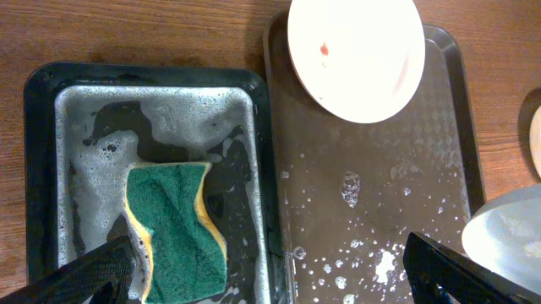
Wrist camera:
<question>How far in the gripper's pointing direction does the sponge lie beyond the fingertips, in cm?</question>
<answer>10.2cm.</answer>
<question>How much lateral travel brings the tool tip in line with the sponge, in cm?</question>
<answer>7.4cm to the left.</answer>
